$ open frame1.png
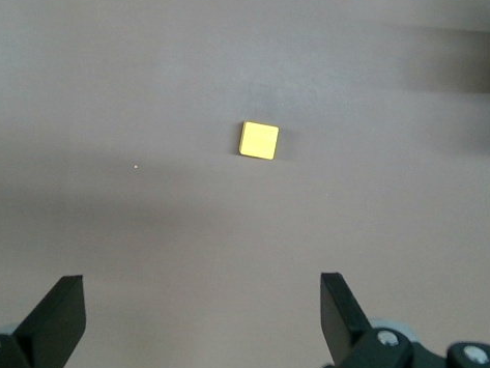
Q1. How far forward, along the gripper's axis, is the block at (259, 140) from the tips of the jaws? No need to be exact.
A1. 17 inches

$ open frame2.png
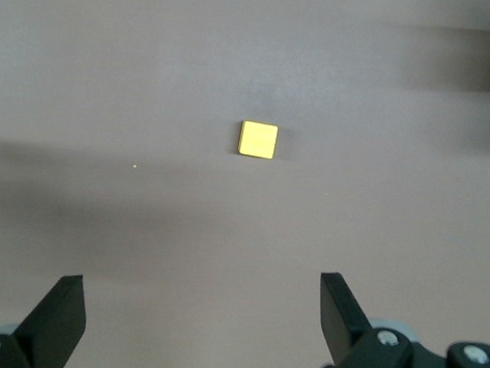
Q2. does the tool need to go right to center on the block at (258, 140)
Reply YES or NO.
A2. YES

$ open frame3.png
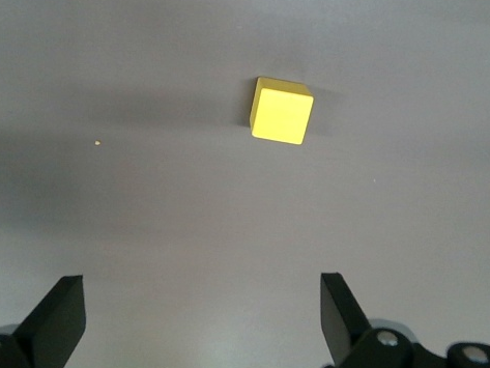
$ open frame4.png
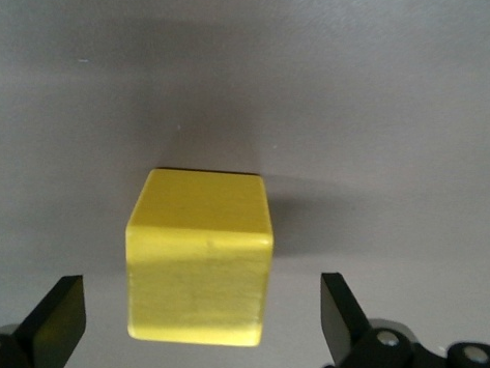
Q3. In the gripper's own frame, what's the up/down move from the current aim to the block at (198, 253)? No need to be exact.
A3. 1 inch up

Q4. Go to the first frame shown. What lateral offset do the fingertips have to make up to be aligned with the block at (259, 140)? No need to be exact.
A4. 2 inches to the right

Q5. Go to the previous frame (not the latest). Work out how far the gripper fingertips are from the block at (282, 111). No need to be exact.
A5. 9 inches

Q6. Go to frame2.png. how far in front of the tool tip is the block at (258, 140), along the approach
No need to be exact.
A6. 17 inches

